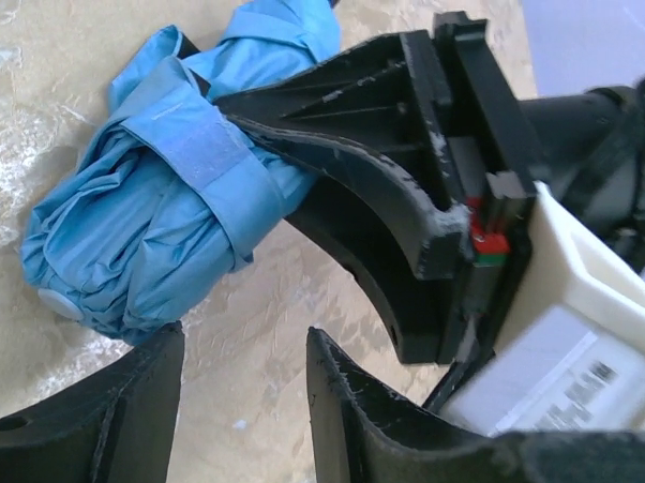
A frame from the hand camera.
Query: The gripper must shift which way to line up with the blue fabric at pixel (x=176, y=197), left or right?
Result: Left
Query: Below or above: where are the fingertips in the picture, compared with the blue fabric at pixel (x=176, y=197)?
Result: Below
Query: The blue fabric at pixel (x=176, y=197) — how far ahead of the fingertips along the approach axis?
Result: Around 3.1 centimetres
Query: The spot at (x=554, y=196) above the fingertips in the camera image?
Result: Yes
